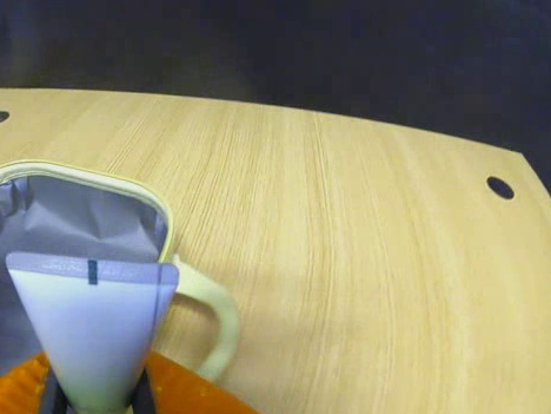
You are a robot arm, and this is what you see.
1. Less than 10 centimetres between the lens and the spot at x=83, y=245? Write 1 for yes and 0 for no.
0
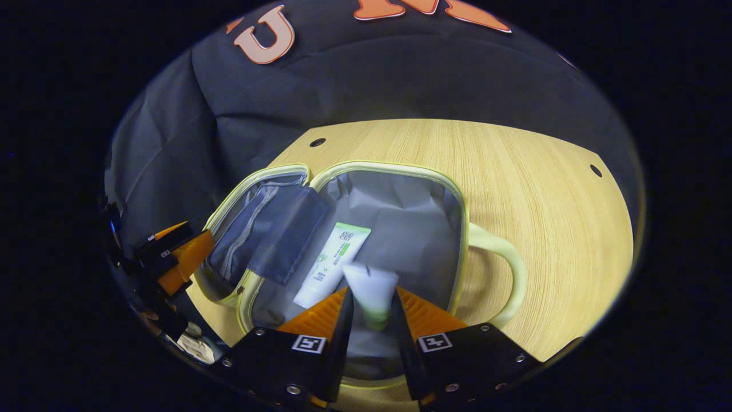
2. Less than 10 centimetres between the lens and the spot at x=423, y=259? Write 1 for yes and 0 for no.
0
